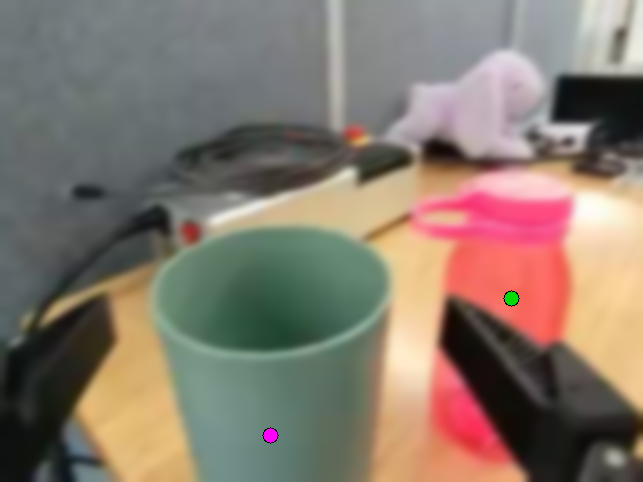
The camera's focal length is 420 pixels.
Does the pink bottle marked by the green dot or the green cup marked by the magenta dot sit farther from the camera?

pink bottle

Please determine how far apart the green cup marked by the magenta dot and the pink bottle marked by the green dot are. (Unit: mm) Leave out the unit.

154

